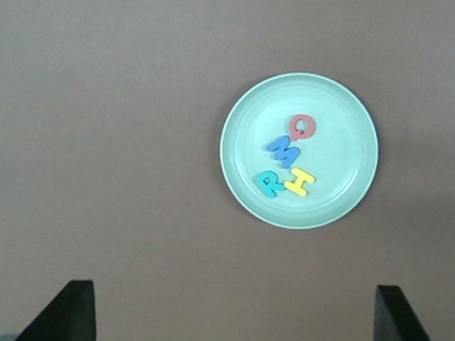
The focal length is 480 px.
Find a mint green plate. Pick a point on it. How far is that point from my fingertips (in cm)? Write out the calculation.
Where the fingertips would meet: at (235, 308), depth ≈ 16.4 cm
Mint green plate: at (340, 156), depth ≈ 62.2 cm
Ahead = object depth − fingertip depth = 62.2 − 16.4 = 45.8 cm
Right of the fingertips ≈ 10.7 cm
Down from the fingertips ≈ -2.5 cm
Distance = √(ahead² + right² + down²) = √(45.8² + 10.7² + (-2.5)²) = 47.1 cm
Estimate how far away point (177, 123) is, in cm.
63.3
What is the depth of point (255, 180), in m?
0.628
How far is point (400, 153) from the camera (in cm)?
62.5
